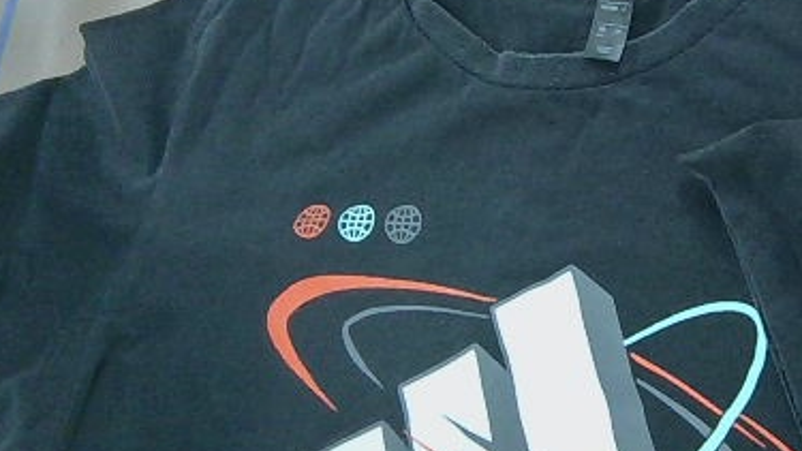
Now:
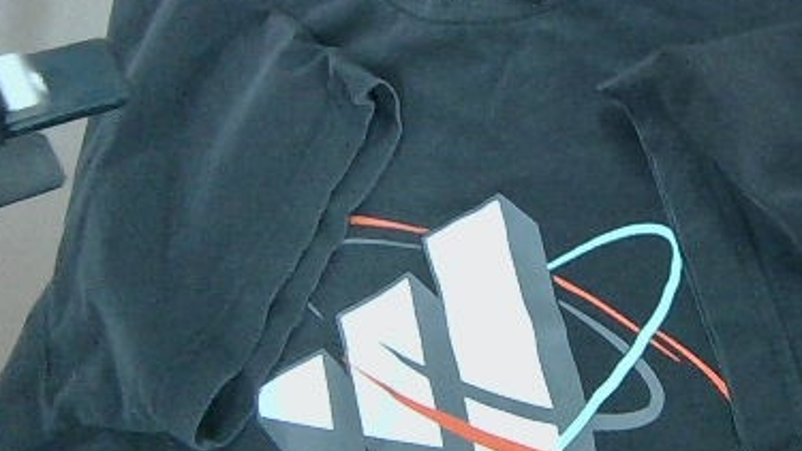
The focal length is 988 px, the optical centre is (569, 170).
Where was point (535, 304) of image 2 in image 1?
[610, 381]
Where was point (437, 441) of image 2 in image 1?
out of view
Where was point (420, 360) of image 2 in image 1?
[486, 435]
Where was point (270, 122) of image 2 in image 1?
[330, 182]
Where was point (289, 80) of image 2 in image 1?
[350, 140]
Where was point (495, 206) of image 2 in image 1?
[567, 277]
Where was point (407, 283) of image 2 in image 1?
[473, 354]
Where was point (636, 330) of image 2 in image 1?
[718, 413]
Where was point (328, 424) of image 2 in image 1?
out of view
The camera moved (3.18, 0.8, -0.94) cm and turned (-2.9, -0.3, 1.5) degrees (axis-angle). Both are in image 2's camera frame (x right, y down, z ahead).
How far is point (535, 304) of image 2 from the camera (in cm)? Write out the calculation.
Same point in image 1: (610, 381)
Lens distortion: small
Without the rotation = (610, 381) rotated by (2.9, 0.3, -1.5) degrees = (620, 328)
Parallax in x = 620 − 535 = 85 px
Pixels from centre = 620 − 569 = 51 px
Depth = (focal length × move right − pixels from centre × move ahead) ÷ parallax = (988 × 3.18 − 51 × (-0.94)) ÷ 85 = (3141.84 − (-47.94)) ÷ 85 = 3189.78 ÷ 85 = 37.5 cm
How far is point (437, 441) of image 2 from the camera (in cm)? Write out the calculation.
Same point in image 1: out of view, so can't triangulate
Depth by eye ≈ 38.1 cm
